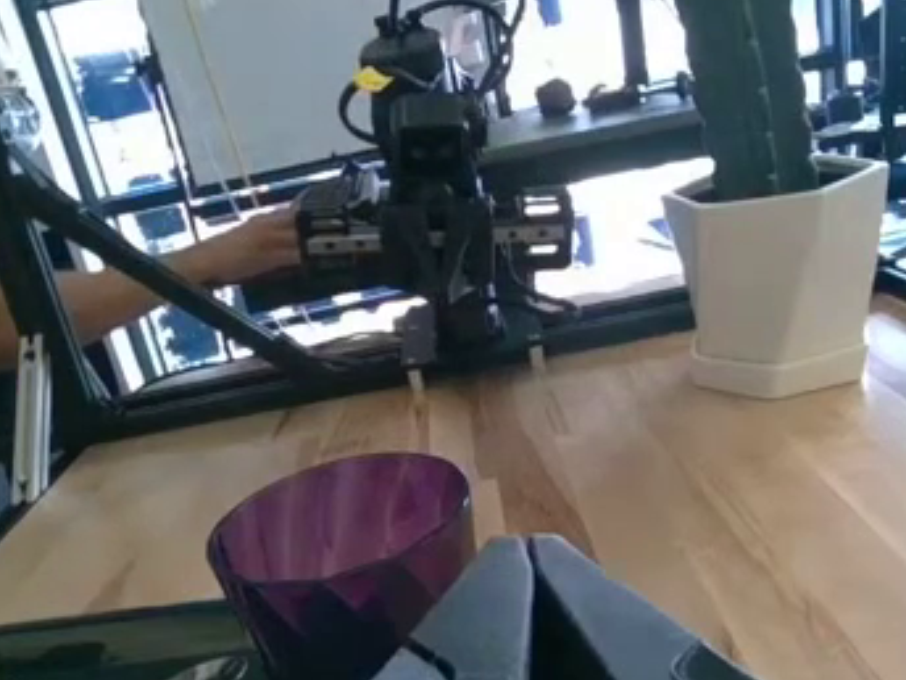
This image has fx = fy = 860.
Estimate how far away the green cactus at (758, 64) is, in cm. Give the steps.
True span ≈ 6.4 cm
Edge pixels: (695, 77), (795, 58)
Span in pixels = √((795 − 695)² + (77 − 58)²) = 102 px
Depth = focal length × true span ÷ span in pixels = 860 × 6.4 ÷ 102 = 54.0 cm
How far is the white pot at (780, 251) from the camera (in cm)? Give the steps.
True span ≈ 12.0 cm
Edge pixels: (690, 295), (874, 264)
Span in pixels = √((874 − 690)² + (295 − 264)²) = 187 px
Depth = focal length × true span ÷ span in pixels = 860 × 12.0 ÷ 187 = 55.2 cm
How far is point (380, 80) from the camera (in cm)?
58.1
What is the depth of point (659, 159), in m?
1.160
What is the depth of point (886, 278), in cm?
76.9
